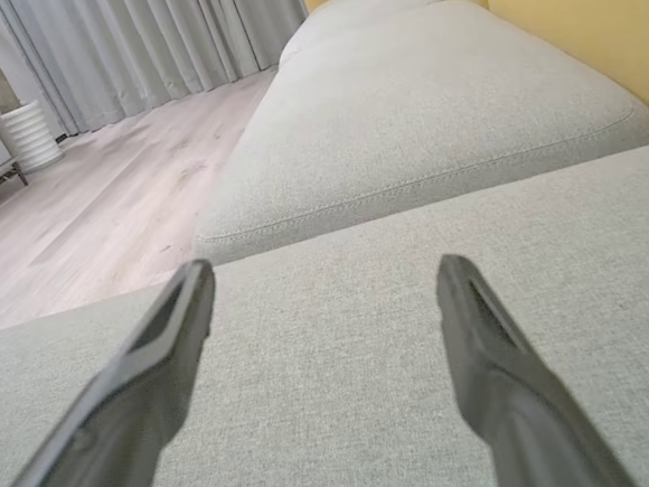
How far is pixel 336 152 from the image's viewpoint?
66.5 centimetres

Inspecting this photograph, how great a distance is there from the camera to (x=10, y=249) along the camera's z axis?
202.4cm

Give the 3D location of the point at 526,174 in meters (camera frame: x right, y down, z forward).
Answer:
(0.207, -0.072, 0.568)

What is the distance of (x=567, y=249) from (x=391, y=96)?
1.551 feet

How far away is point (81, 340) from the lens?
1.391ft

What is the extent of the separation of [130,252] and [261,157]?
3.247ft

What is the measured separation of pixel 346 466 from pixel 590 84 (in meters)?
0.564

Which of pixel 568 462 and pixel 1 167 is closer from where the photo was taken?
pixel 568 462

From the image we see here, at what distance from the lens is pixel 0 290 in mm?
1696

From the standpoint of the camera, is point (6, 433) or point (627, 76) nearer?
point (6, 433)

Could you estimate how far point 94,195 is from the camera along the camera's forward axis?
2.280 m

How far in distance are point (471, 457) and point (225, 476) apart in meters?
0.110

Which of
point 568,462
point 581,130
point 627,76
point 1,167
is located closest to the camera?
point 568,462

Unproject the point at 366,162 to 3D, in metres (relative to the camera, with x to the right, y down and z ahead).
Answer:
(0.047, -0.092, 0.625)

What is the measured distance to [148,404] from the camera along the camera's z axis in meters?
0.078

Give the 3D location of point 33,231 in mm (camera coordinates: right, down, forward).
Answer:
(-1146, -49, 2137)

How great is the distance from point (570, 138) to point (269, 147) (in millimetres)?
390

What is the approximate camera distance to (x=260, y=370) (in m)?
0.310

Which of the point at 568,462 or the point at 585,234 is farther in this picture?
the point at 585,234

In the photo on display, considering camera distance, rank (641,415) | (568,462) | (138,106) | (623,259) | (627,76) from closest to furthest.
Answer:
(568,462) → (641,415) → (623,259) → (627,76) → (138,106)

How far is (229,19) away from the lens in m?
3.497

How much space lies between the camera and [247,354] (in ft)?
1.076

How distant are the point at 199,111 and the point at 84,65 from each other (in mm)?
1189
